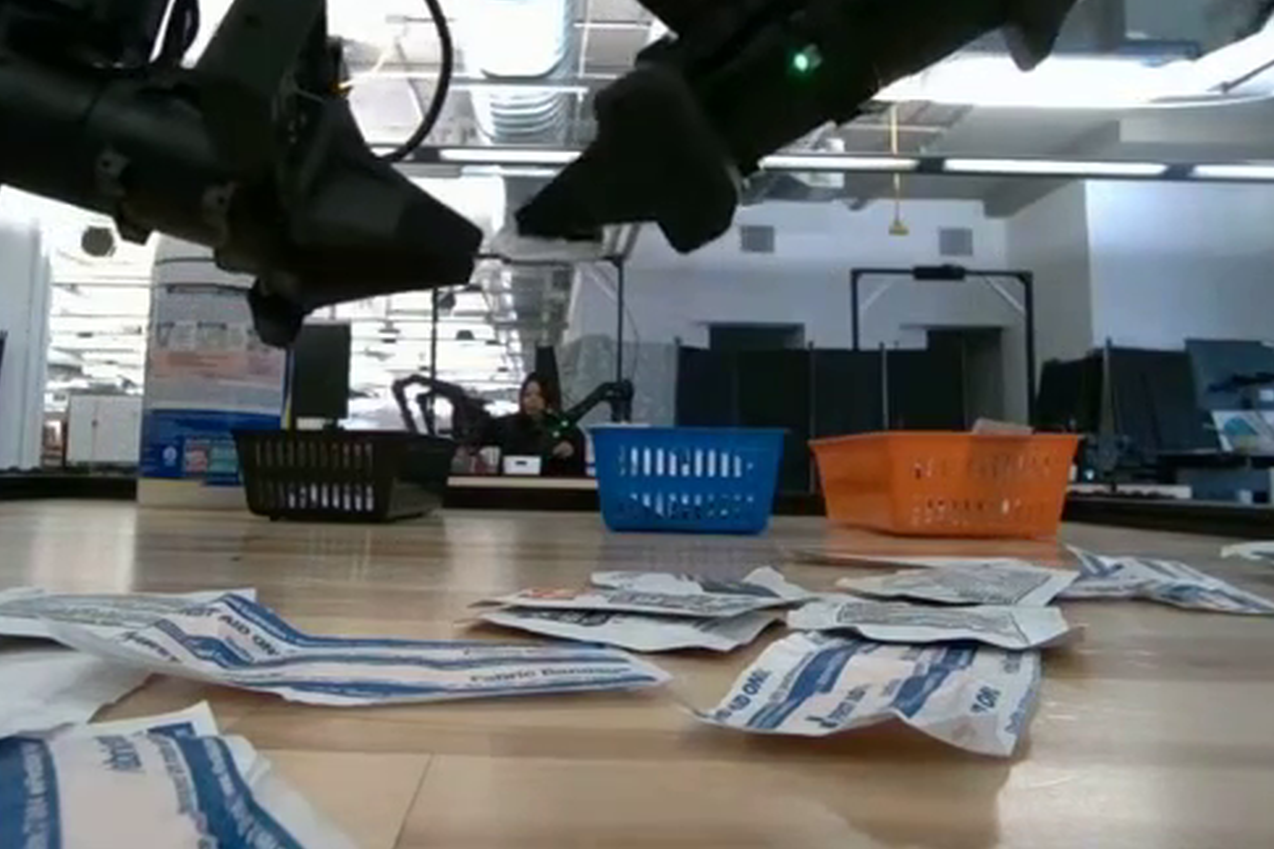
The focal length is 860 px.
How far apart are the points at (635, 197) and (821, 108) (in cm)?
7.8
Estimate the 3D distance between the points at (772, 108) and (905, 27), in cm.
5.1
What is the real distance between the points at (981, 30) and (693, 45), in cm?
10.1
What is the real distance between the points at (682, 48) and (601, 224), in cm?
7.9
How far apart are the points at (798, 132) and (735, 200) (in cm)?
7.7
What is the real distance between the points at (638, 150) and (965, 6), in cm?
13.0
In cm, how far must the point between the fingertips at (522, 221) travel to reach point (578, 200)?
3.4
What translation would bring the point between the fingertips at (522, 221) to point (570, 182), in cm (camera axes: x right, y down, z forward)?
2.0, -1.2, -2.7
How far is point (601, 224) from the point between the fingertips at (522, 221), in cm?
4.1
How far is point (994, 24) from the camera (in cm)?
30.5
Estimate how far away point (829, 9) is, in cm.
30.3
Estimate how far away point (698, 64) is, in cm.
31.8
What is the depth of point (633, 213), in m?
0.357
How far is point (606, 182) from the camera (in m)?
0.360
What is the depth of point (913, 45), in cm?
30.4
